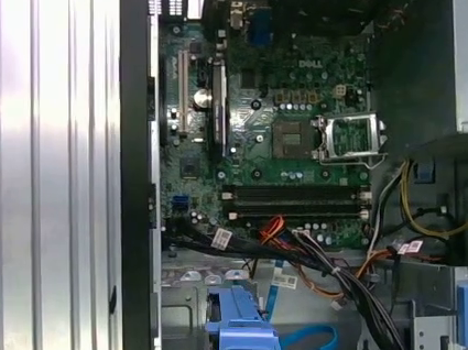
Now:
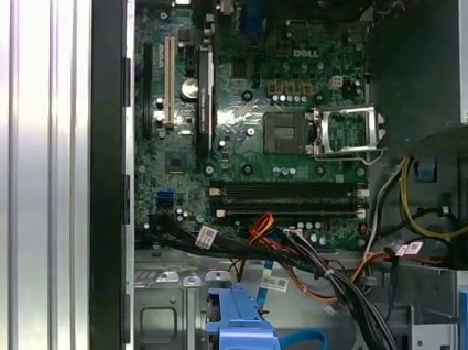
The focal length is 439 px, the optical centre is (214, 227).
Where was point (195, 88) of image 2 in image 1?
[207, 98]
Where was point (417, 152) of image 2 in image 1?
[417, 156]
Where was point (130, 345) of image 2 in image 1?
[158, 339]
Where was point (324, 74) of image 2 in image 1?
[328, 83]
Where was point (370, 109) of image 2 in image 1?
[372, 116]
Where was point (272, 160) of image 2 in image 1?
[280, 165]
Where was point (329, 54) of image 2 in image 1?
[333, 64]
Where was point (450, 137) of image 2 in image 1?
[447, 142]
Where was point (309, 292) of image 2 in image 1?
[317, 289]
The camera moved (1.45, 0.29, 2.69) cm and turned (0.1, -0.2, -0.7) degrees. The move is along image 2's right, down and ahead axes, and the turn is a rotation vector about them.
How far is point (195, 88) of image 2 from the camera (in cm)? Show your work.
In image 1: (207, 98)
Lens distortion: small
Without the rotation = (207, 98) rotated by (-0.1, 0.2, 0.7) degrees = (210, 99)
Parallax in x = 210 - 195 = 15 px
Pixels from centre = 210 - 214 = -4 px
Depth = (focal length × move right - pixels from centre × move ahead) / parallax = (439 × 1.45 - (-4) × 2.69) / 15 = (636.55 - (-10.76)) / 15 = 647.31 / 15 = 43.2 cm
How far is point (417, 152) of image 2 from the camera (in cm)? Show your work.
In image 1: (417, 156)
Lens distortion: small
Without the rotation = (417, 156) rotated by (-0.1, 0.2, 0.7) degrees = (420, 159)
Parallax in y = 159 - 152 = 7 px, too small to triangulate
Estimated depth ≈ 42.2 cm
